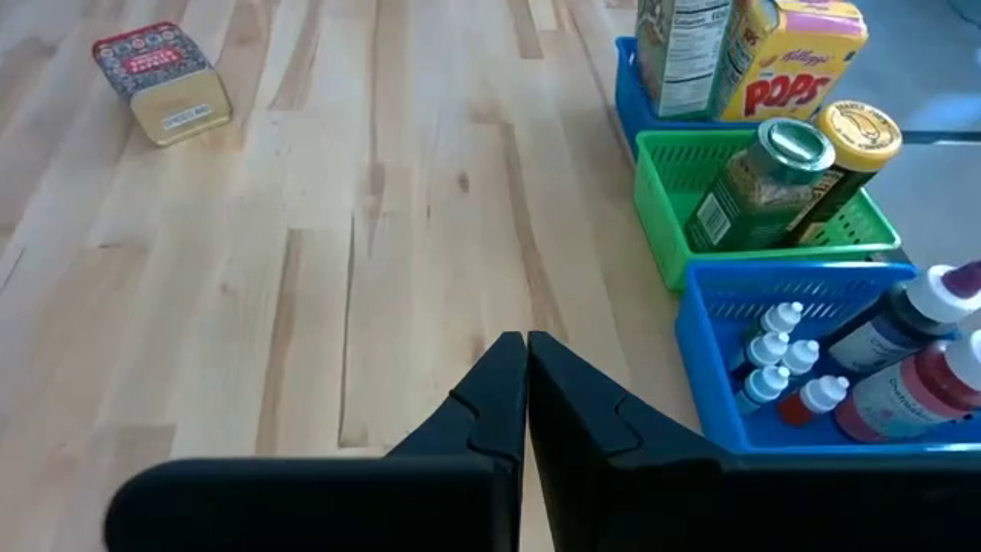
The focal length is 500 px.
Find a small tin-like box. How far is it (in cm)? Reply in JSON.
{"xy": [161, 75], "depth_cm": 37.0}
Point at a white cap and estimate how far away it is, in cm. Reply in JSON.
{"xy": [825, 390], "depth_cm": 27.2}
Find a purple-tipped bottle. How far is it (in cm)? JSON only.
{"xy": [911, 319], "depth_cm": 25.9}
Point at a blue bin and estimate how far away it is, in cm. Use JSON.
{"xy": [733, 290], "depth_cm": 31.2}
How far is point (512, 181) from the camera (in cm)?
39.8
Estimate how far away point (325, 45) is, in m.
0.476
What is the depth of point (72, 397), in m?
0.275
